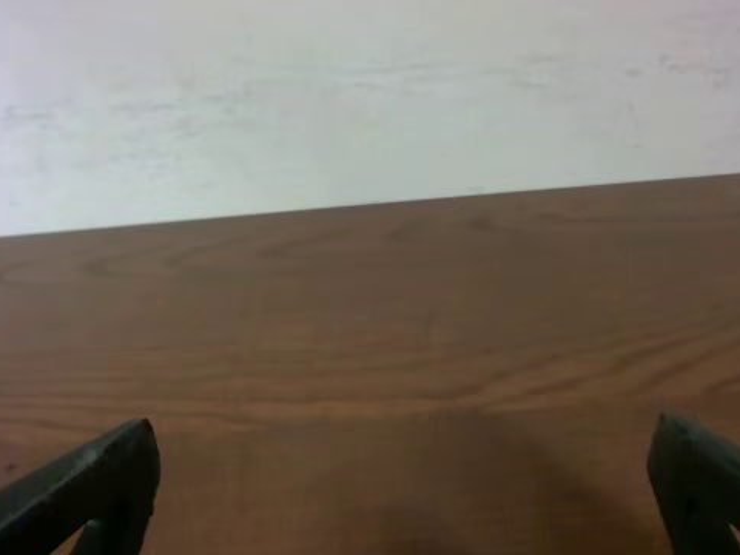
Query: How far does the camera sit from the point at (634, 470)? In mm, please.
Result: 264 mm, roughly.
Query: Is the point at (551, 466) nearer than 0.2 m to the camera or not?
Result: No.
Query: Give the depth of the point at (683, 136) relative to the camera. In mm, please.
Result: Close to 558 mm.
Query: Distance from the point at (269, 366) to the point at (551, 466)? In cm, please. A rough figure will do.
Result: Roughly 21 cm in a straight line.
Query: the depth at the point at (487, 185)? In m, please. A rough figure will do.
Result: I'd estimate 0.60 m.
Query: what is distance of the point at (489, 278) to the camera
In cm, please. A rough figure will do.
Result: Estimated at 44 cm.
